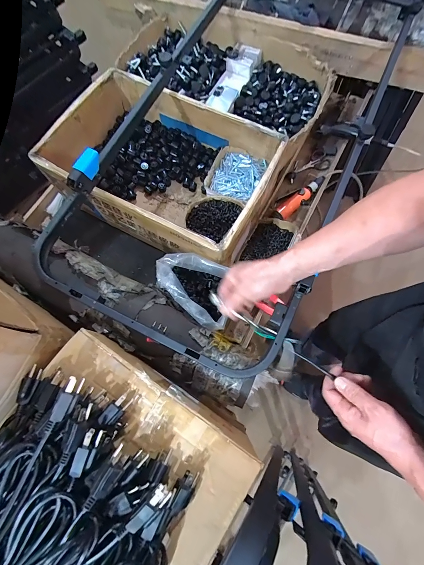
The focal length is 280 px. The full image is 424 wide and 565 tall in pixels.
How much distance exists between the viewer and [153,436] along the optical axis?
1.306 ft

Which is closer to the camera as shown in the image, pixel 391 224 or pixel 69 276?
pixel 391 224

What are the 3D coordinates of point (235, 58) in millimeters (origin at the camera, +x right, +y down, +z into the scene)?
(71, -682, 847)

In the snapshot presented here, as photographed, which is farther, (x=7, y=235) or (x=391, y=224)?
(x=7, y=235)

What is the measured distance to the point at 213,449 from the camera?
0.386m

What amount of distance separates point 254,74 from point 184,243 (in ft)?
2.099

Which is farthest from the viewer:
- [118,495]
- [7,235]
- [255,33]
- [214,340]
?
[255,33]

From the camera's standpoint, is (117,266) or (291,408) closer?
(117,266)

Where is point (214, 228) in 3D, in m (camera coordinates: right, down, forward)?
(0.006, -0.139, 0.710)

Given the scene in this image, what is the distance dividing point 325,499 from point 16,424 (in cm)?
73.6

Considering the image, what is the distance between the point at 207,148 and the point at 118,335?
606 millimetres

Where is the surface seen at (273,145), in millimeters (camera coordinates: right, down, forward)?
(156, -346, 702)

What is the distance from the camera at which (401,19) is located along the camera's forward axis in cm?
75.9

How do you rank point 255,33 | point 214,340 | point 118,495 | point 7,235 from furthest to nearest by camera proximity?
point 255,33
point 7,235
point 214,340
point 118,495

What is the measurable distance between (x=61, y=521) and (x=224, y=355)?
30.2cm

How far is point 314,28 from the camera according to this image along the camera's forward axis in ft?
2.629

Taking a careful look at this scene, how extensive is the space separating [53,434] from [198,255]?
0.397 metres

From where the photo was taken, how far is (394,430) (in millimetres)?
384

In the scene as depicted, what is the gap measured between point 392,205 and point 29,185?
181.0 cm

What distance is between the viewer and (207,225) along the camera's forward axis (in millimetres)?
711

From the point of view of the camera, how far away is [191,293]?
2.127ft

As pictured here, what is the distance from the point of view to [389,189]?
1.218 feet

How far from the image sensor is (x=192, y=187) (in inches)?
32.15
